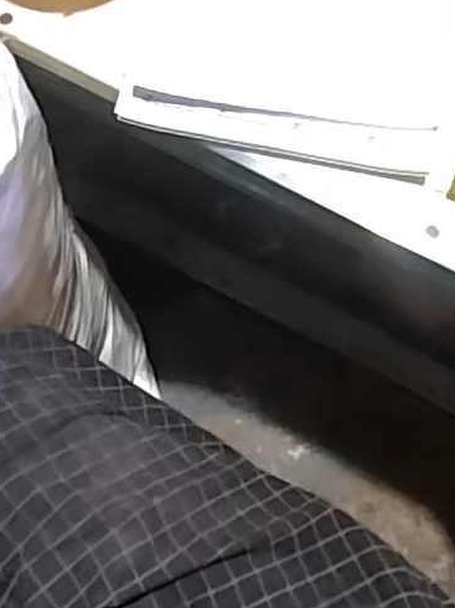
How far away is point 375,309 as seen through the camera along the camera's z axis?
94.7cm

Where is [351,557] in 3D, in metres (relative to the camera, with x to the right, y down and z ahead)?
(0.074, 0.148, 0.453)

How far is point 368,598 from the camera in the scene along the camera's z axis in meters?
0.44

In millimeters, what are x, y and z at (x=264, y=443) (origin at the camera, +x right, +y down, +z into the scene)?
(45, 161, 896)

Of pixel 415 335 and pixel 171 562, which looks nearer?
pixel 171 562

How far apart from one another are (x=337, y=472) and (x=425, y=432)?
4.49 inches

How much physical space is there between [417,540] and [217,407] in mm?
274

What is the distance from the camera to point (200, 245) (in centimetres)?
98.6

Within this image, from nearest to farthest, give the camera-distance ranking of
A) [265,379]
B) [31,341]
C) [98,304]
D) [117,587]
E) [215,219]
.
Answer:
1. [117,587]
2. [31,341]
3. [98,304]
4. [265,379]
5. [215,219]

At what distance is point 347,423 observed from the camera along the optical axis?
0.90 m

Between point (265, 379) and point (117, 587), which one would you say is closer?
point (117, 587)

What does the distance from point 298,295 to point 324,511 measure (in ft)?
1.74

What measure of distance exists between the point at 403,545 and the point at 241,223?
0.47 metres

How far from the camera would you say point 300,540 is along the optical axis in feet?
1.50

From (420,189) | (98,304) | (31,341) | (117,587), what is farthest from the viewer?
(98,304)

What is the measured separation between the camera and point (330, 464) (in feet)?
2.92

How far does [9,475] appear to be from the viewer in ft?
1.45

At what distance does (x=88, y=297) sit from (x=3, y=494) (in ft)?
1.06

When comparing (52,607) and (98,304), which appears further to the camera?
(98,304)

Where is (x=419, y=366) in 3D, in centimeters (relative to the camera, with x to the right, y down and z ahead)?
(24.1, 7.8, 93.0)

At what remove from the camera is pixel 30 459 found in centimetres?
44.4

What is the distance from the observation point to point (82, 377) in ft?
1.74

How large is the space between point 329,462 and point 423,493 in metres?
0.12
